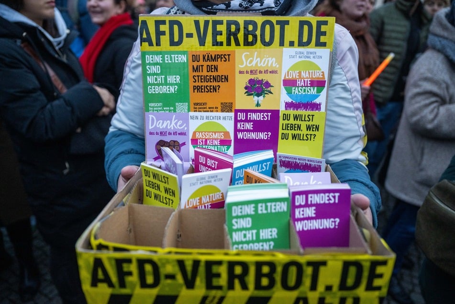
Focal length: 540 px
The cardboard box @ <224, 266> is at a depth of 0.74 metres.
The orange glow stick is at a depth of 1.91 metres.
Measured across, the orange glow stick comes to 0.02 metres.
